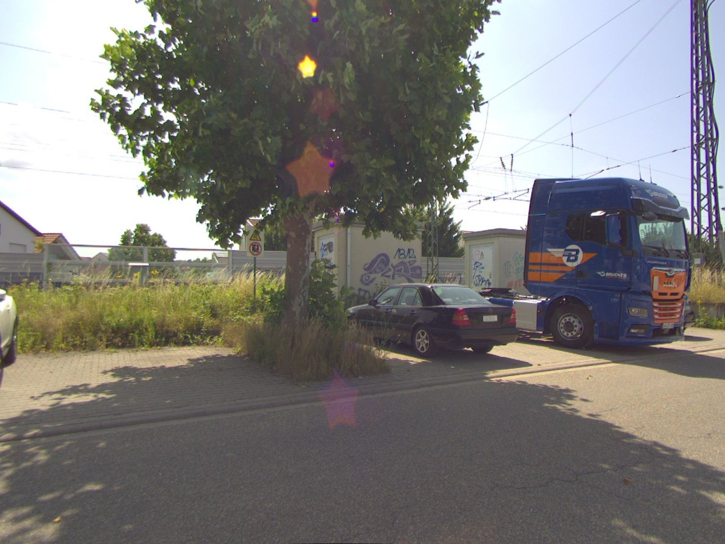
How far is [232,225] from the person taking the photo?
28.8ft

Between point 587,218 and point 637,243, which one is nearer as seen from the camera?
point 637,243

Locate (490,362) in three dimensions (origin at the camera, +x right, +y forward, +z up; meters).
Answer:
(2.22, 7.85, -1.52)

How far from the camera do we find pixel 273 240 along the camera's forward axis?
111 ft

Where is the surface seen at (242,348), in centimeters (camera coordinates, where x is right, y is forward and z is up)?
(-226, 827, -139)

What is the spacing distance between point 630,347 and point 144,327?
415 inches

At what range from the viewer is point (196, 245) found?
1078 inches

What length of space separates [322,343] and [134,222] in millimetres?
34468

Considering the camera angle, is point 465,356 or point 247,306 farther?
point 247,306

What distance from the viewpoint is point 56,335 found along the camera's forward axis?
8491mm

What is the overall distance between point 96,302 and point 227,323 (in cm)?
283

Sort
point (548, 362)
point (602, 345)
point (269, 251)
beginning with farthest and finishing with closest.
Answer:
point (269, 251) → point (602, 345) → point (548, 362)

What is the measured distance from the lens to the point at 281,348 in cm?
695

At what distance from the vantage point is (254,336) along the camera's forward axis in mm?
7960

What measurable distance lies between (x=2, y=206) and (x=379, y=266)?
1665 inches

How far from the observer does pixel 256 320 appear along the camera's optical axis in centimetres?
919

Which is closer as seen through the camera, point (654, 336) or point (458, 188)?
point (458, 188)

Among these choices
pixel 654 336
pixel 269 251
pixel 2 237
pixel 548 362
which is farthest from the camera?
pixel 2 237

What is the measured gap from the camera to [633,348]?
990cm

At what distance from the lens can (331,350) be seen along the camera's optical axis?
6831mm

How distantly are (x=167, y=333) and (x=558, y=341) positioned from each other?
8.89m

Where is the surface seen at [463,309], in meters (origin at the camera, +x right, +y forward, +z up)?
(1.82, 8.15, -0.65)

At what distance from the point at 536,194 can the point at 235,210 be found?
720 cm
